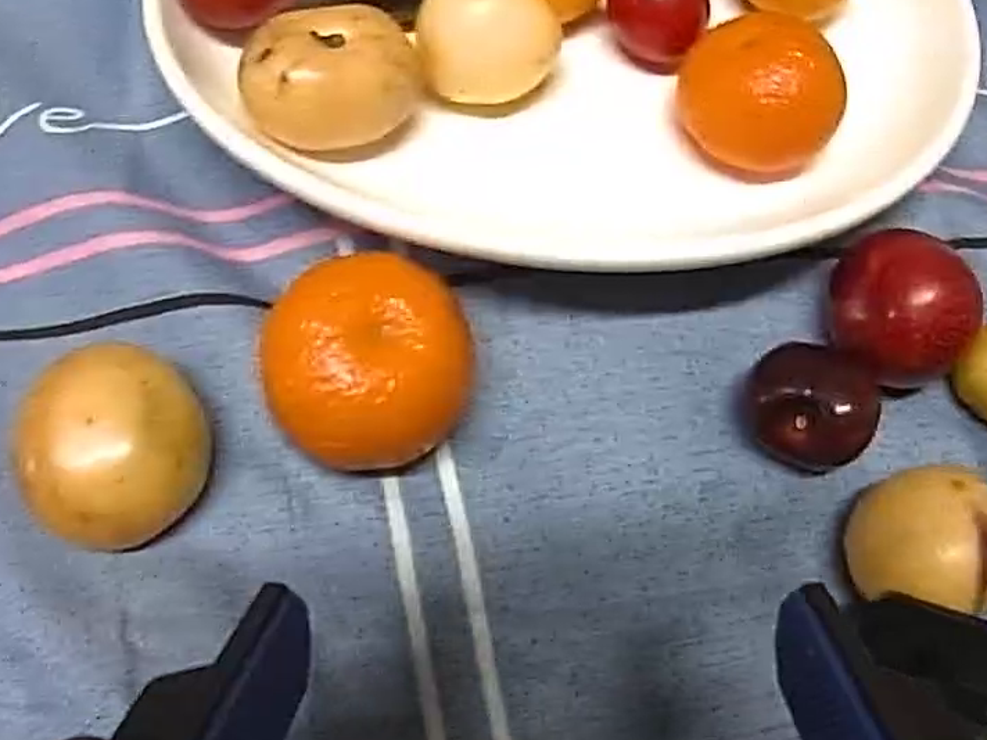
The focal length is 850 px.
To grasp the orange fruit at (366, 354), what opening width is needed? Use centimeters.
4.4 centimeters.
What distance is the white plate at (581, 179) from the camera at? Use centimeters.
21.8 centimeters.
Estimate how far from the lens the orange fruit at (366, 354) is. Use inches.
6.5 inches.
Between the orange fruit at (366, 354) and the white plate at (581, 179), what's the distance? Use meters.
0.084 meters.
